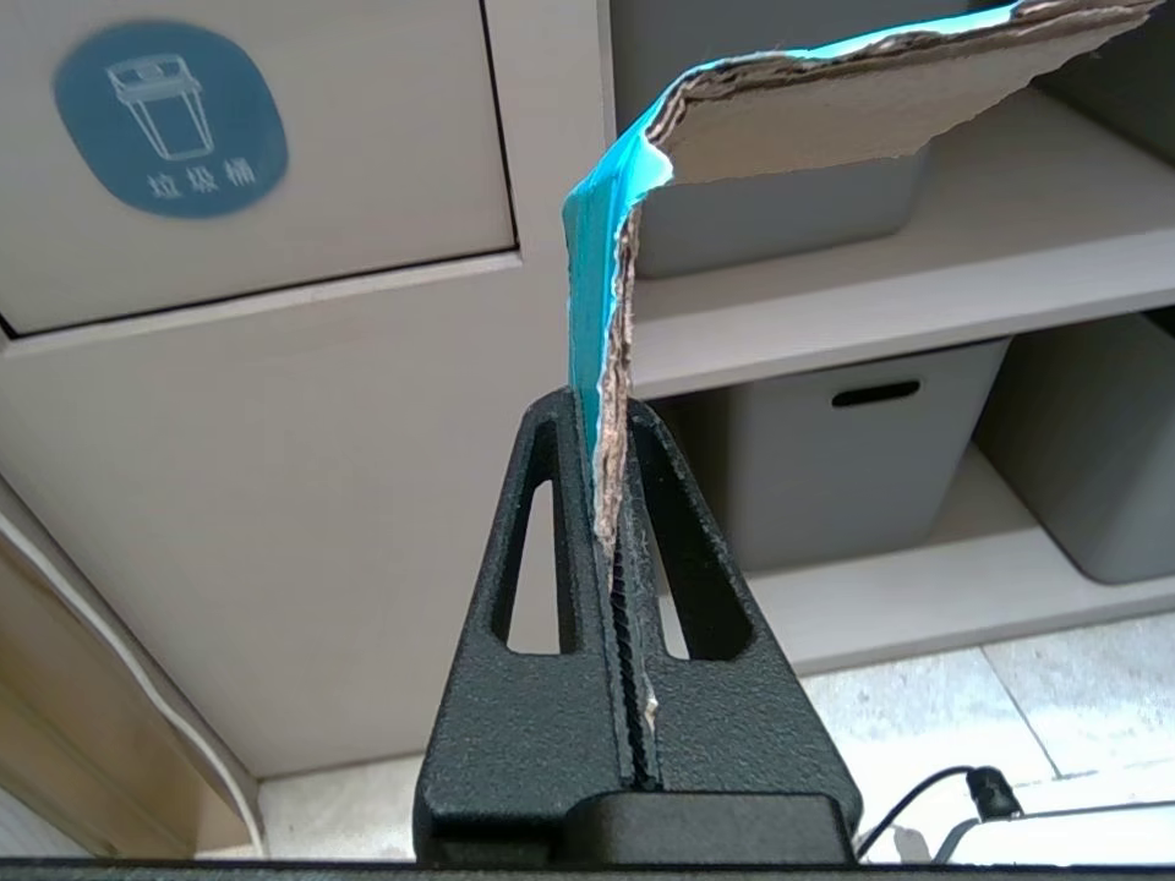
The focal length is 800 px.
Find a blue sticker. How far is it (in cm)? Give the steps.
Pixel: (162, 96)
Edges: (86, 162), (261, 74)
Span in the image = √((261 - 86)² + (162 - 74)²) = 196 px
Real span ≈ 9.7 cm
Distance from the camera = focal length × real span / span in the image = 800 × 9.7 / 196 = 39.6 cm
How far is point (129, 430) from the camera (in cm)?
47.9
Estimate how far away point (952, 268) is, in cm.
57.1
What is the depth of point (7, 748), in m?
0.55
